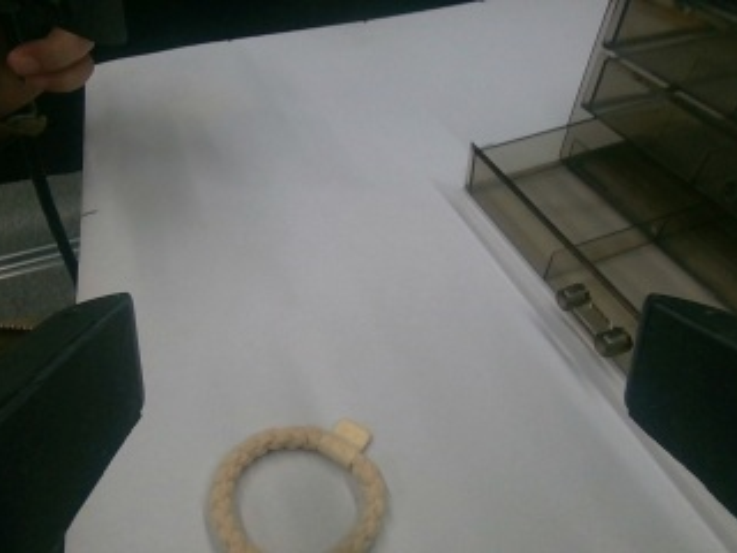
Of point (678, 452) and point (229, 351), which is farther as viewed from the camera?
point (229, 351)

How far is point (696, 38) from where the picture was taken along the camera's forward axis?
223mm

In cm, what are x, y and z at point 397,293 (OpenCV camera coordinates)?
(1.3, 0.8, 24.1)

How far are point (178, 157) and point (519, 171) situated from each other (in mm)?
211

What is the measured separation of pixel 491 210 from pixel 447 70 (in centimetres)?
18.3

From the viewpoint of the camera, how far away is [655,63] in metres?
0.24

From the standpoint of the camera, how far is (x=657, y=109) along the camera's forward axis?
0.807ft

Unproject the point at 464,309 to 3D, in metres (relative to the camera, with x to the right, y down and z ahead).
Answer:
(0.044, 0.015, 0.236)

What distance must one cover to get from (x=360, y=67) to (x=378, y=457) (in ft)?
1.05

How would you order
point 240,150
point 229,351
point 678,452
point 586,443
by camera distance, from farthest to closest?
point 240,150 > point 229,351 > point 586,443 > point 678,452

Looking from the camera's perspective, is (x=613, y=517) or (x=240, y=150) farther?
(x=240, y=150)

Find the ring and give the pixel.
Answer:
[298, 489]

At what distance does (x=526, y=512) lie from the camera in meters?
0.18

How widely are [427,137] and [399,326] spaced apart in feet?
0.53

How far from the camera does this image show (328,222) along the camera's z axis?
0.28 metres

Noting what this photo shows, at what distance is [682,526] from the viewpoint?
17.6 centimetres

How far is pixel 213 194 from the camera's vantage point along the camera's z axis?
29.0 centimetres

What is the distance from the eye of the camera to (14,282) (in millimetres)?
1131
